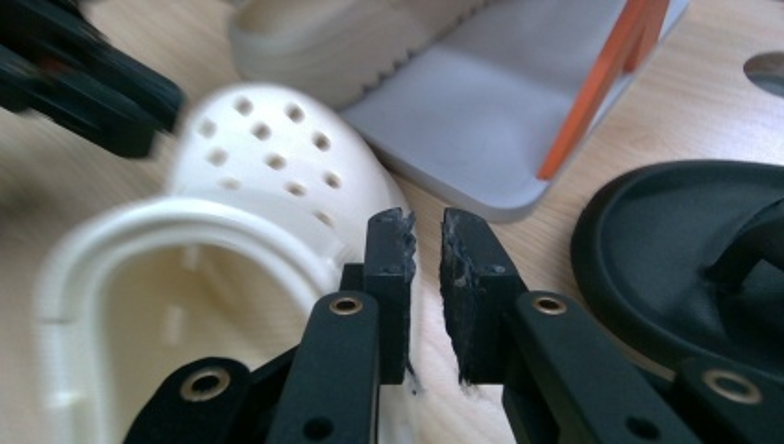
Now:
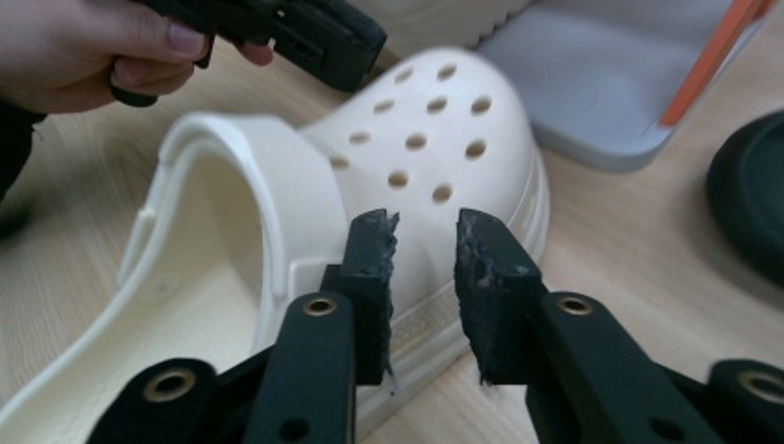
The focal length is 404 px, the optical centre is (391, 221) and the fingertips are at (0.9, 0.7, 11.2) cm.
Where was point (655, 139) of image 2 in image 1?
[535, 191]
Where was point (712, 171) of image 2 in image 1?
[578, 229]
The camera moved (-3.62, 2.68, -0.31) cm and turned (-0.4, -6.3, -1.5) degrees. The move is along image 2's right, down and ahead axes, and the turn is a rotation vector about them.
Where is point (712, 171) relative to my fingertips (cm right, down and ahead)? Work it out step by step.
In image 1: (578, 229)
Lens distortion: small
Without the rotation = (578, 229) rotated by (0.4, 6.3, 1.5) degrees = (635, 232)
Parallax in x = 635 − 712 = -77 px
Pixels from centre = 635 − 391 = 244 px
Depth = (focal length × move right − pixels from centre × move ahead) ÷ parallax = (404 × (-3.62) − 244 × (-0.31)) ÷ (-77) = (-1462.48 − (-75.64)) ÷ (-77) = -1386.84 ÷ (-77) = 18.0 cm
Right of the camera ≈ 14.5 cm
Down from the camera ≈ -2.3 cm
From the fingertips = (right, down, depth) − fingertips = (14.5, -2.3, 18.0) − (0.9, 0.7, 11.2) = (13.6, -3.0, 6.8) cm
Between the fingers? no
